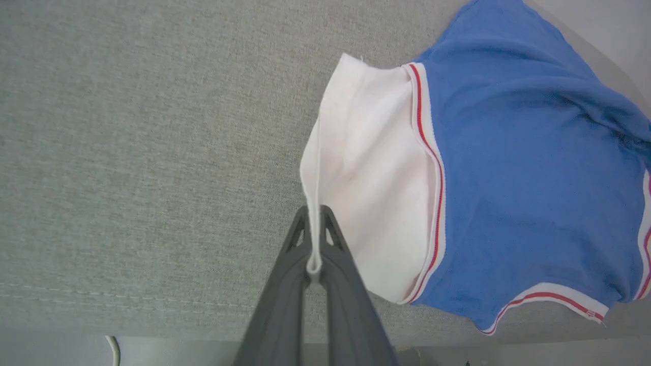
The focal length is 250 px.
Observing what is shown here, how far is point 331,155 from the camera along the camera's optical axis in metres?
0.140

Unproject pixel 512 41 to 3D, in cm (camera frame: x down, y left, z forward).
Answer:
(-11.3, -15.9, 20.4)

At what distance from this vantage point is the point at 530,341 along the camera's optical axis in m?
0.206

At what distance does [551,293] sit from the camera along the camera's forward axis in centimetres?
20.6

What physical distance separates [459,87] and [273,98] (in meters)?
0.137

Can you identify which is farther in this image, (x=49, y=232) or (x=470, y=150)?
(x=470, y=150)

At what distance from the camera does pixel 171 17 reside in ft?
0.478

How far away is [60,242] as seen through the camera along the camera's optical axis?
0.393ft

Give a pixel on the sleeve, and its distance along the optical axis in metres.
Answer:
(371,178), 0.148 metres

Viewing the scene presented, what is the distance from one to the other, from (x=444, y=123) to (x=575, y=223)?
0.518 ft

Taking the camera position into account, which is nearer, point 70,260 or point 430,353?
point 70,260

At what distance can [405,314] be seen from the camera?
172 mm

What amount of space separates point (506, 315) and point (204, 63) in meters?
0.285

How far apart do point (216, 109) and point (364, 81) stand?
0.092 m

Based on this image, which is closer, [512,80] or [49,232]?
[49,232]

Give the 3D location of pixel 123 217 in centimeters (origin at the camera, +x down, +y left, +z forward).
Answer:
(2.2, 10.4, 12.8)

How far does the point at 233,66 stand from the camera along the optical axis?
5.92 inches

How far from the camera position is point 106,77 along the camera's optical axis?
131 millimetres
